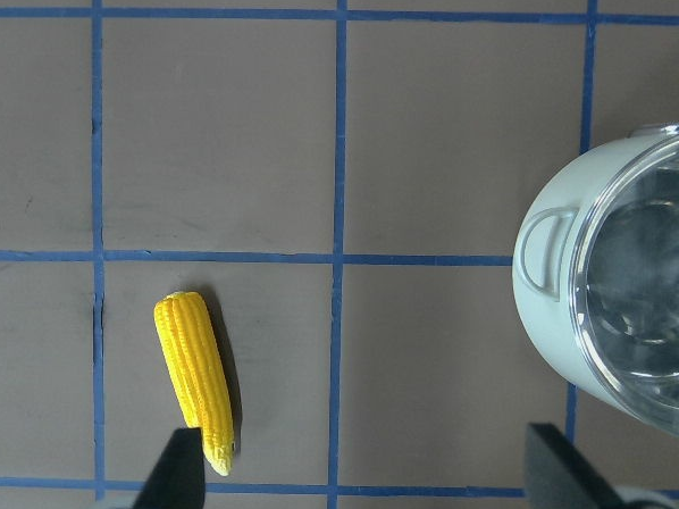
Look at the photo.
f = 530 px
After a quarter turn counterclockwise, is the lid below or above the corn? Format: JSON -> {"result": "above"}
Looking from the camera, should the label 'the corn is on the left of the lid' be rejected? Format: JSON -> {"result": "no"}
